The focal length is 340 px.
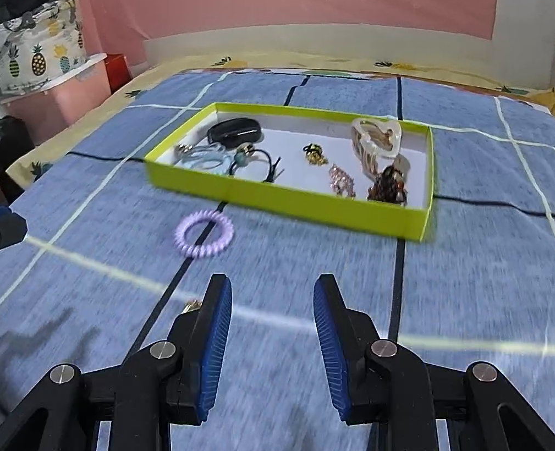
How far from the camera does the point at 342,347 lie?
0.082m

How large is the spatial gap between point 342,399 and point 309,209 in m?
0.217

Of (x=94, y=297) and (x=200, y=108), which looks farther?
(x=200, y=108)

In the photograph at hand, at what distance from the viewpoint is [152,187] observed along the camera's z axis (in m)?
0.344

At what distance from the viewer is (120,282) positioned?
253 mm

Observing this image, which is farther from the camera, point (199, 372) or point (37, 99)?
point (37, 99)

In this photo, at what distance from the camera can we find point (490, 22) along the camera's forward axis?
3.213 ft

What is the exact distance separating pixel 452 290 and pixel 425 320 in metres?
0.036

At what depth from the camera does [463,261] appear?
0.793 feet

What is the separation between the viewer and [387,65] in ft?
4.142

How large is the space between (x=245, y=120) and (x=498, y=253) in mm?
323

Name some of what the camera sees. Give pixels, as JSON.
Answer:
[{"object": "small gold ring", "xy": [194, 304]}]

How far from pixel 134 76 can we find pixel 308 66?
1.059 metres

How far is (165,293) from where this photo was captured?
0.243 metres

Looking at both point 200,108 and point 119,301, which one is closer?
point 119,301

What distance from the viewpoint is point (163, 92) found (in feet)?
1.823

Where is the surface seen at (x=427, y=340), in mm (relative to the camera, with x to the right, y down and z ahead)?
(99, 77, 199)

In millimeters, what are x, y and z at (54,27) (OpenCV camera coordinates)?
(-942, -816, 1011)
